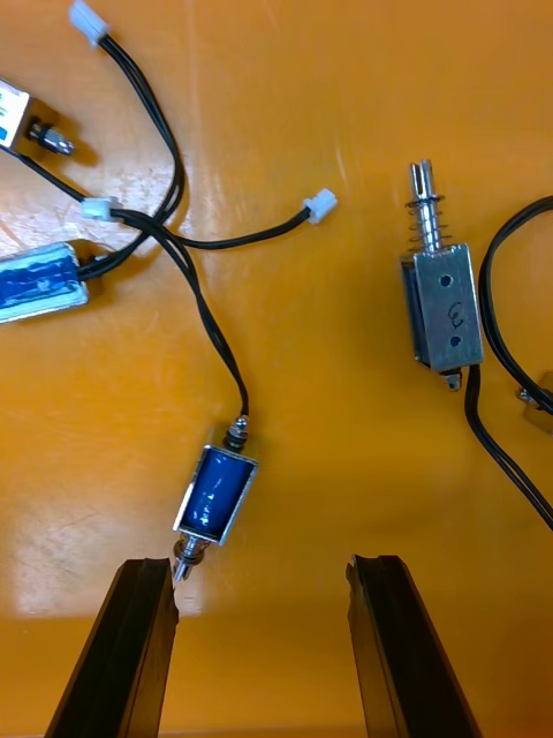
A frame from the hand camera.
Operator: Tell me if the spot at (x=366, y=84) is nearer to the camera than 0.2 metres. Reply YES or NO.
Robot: YES
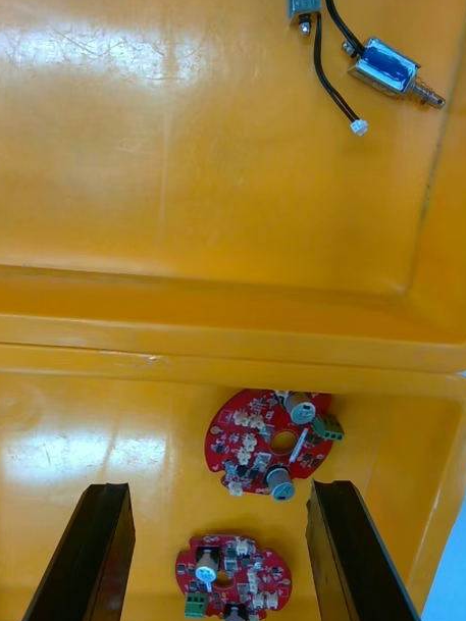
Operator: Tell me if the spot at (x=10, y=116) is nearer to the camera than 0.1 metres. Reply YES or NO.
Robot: NO
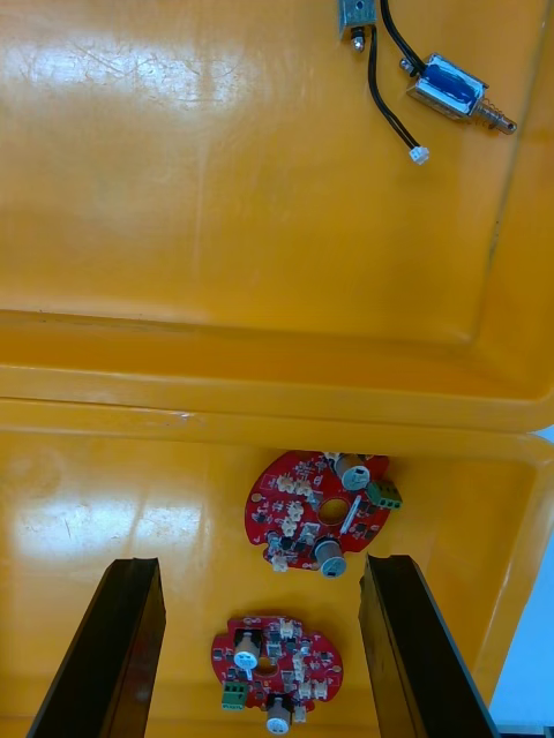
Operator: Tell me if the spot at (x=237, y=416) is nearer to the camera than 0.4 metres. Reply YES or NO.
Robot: YES
